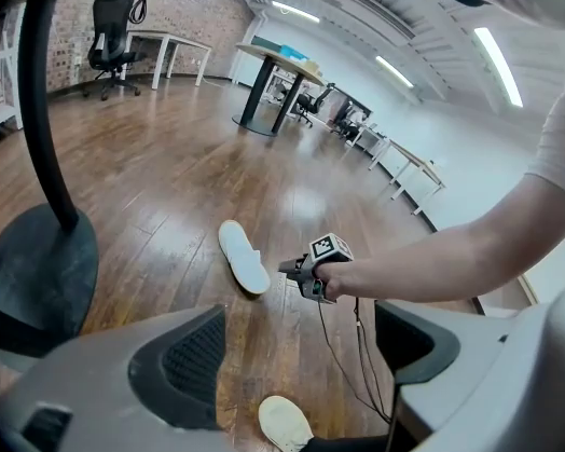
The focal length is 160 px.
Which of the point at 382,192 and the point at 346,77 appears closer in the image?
the point at 382,192

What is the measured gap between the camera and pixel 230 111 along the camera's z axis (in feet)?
5.766

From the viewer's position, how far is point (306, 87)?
2.998 m

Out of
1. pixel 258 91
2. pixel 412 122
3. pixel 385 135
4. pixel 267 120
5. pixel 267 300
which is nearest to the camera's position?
pixel 267 300

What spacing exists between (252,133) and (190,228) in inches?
52.19

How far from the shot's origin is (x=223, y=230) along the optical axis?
24.12 inches

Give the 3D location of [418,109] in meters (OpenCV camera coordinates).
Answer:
(4.035, -3.561, 3.286)

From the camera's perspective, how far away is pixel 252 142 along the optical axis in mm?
1344

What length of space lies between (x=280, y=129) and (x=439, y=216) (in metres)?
3.498

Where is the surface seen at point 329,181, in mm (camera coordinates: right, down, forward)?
(444, -425, 1480)

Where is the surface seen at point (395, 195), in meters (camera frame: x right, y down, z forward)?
(1.883, -0.512, 2.341)

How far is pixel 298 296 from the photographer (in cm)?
58.6

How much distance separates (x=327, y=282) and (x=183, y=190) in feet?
2.309

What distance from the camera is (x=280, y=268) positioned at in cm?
45.7

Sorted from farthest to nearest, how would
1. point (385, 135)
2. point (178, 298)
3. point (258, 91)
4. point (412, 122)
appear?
point (385, 135) → point (412, 122) → point (258, 91) → point (178, 298)

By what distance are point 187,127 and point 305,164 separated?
1.085 meters

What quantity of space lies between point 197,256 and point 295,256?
39.8 centimetres

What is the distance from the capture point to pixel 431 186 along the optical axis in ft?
8.930

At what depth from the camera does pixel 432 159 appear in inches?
111.62

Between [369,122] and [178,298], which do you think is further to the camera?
[369,122]

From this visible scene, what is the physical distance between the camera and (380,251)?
1.053 metres

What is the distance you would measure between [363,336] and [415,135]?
5331 millimetres

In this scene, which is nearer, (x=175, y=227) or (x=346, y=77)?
(x=175, y=227)
